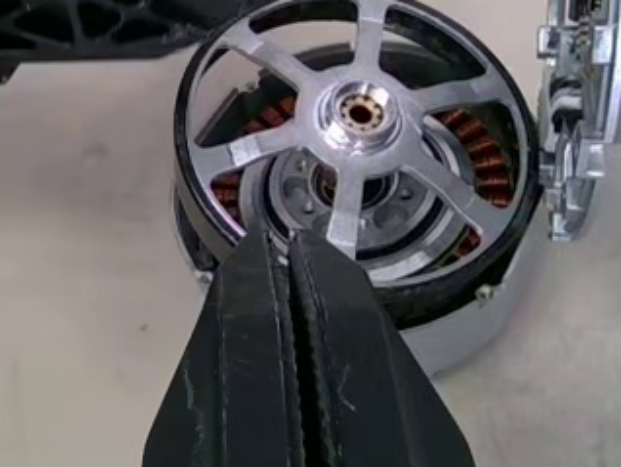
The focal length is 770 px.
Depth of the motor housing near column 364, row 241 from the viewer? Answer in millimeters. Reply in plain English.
Looking through the camera, the motor housing near column 364, row 241 is about 172 mm away.

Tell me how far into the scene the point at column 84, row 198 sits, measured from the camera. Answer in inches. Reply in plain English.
Looking through the camera, the point at column 84, row 198 is about 8.9 in away.

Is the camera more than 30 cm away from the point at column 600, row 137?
no

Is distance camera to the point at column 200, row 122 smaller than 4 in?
no

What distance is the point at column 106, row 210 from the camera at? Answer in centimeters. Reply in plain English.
The point at column 106, row 210 sits 22.2 cm from the camera.

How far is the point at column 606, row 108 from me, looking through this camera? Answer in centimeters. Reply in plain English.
The distance between the lens and the point at column 606, row 108 is 12.1 cm.

